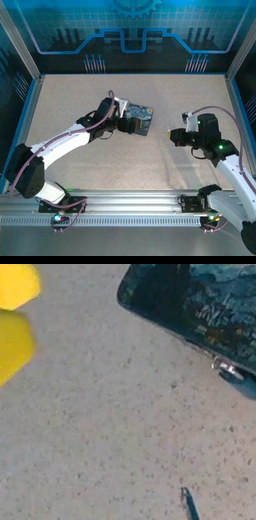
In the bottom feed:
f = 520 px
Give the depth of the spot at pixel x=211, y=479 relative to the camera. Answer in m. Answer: 0.345 m or so.
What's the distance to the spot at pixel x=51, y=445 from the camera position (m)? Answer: Roughly 0.492 m from the viewpoint.
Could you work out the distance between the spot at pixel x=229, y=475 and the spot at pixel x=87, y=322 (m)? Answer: Roughly 0.245 m in a straight line.
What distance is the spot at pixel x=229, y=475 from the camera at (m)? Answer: That's 0.335 m.
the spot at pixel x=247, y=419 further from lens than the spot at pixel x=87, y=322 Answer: no
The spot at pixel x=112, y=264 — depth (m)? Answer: It's roughly 0.527 m from the lens.
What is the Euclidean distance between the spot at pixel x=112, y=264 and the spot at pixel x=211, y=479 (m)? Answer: Best guess: 0.265 m.
